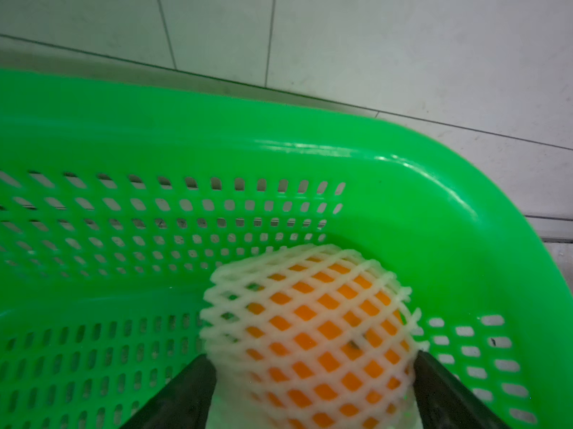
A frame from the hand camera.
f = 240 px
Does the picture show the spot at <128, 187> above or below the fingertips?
above
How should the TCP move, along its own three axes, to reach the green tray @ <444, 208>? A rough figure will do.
2 in to the right, 2 in up, 1 in forward
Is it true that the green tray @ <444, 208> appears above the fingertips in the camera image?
yes
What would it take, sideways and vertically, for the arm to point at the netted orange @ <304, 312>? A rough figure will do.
0 in to the left, 1 in up
